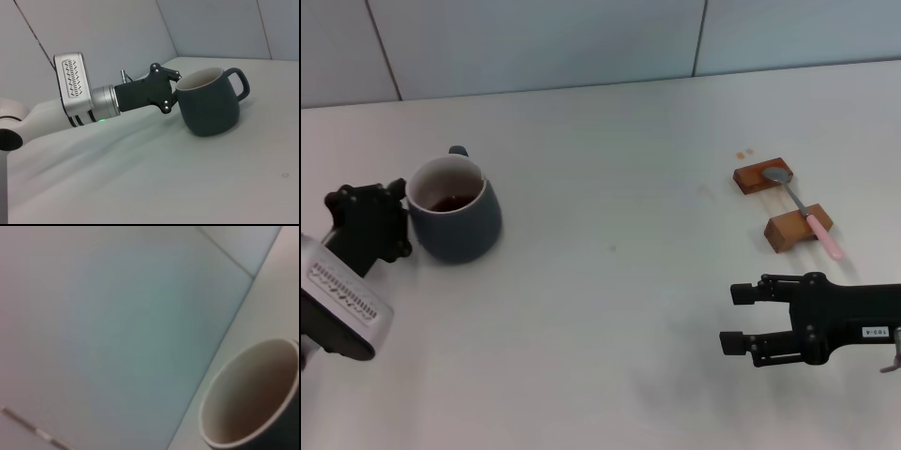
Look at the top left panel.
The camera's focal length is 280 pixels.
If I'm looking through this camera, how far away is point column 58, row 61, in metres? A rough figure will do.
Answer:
0.44 m
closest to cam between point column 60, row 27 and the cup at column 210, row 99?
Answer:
The cup at column 210, row 99
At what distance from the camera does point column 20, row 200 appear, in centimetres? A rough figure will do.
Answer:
52 cm
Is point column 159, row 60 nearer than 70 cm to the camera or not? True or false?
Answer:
False
